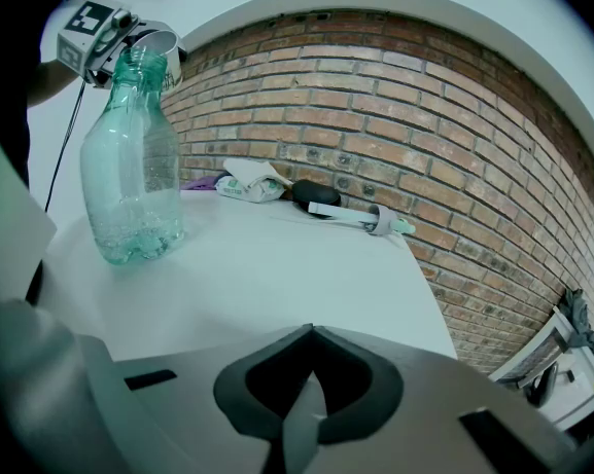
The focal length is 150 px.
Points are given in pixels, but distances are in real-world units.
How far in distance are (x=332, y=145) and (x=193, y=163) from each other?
2.133 feet

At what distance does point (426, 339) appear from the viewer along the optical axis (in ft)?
0.34

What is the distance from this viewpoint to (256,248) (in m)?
0.21

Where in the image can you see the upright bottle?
(134, 158)

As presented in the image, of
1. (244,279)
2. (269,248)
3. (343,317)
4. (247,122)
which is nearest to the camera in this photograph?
(343,317)

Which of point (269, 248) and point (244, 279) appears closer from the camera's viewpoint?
point (244, 279)

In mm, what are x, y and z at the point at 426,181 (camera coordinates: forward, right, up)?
(330, 348, 161)

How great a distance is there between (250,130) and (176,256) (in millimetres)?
511

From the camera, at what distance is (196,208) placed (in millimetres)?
341

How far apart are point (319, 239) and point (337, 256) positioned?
0.05 meters

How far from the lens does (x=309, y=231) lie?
11.43 inches

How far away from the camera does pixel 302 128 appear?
1.390 feet

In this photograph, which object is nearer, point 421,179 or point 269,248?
point 269,248

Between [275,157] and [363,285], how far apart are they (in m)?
0.48

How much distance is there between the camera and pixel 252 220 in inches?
12.05

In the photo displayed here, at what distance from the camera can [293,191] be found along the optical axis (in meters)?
0.41

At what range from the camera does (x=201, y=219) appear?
11.19 inches

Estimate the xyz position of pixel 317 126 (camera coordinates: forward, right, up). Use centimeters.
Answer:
(40.6, 5.4, 32.6)
